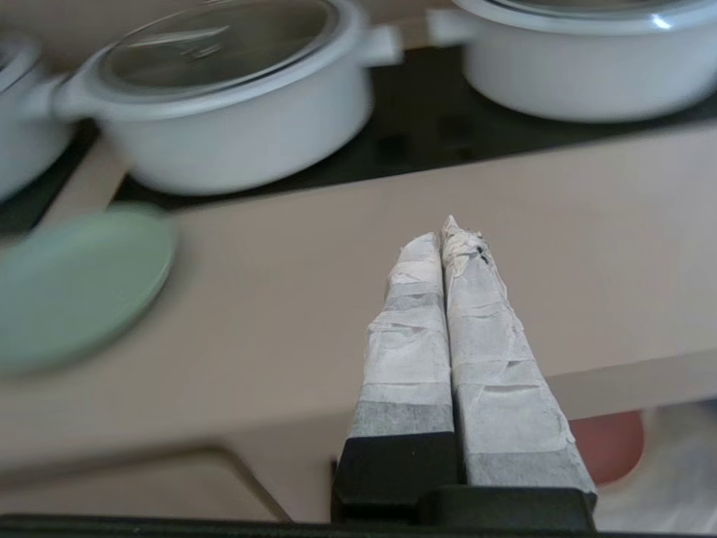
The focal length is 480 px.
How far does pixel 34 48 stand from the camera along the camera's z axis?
67.3cm

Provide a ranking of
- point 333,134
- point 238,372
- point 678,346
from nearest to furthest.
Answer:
point 678,346 < point 238,372 < point 333,134

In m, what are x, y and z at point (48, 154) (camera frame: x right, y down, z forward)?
(-0.399, -0.149, 0.660)

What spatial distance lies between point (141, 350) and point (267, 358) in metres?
0.112

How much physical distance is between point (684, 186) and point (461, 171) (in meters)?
0.218

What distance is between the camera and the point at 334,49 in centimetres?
50.9

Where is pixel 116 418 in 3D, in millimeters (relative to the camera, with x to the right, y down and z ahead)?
(-176, 110, 369)

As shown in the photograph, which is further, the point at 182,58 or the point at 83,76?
the point at 182,58

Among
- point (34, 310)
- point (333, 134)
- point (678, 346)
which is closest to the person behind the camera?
point (678, 346)

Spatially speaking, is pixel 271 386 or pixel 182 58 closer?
pixel 271 386

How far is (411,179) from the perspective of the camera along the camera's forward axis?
52.0 cm

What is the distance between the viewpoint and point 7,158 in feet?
2.014

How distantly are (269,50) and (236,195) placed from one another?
9.55 inches

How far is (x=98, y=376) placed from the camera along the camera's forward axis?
0.403 metres

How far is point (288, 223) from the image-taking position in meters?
0.504

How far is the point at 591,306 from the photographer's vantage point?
35.8cm

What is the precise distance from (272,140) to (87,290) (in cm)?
23.2

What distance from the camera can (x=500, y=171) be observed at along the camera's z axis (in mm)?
501

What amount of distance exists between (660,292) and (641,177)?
0.155m

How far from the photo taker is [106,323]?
0.446 metres

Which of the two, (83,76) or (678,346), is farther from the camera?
(83,76)

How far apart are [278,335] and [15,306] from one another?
275mm

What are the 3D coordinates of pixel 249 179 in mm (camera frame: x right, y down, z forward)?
(-117, -97, 538)
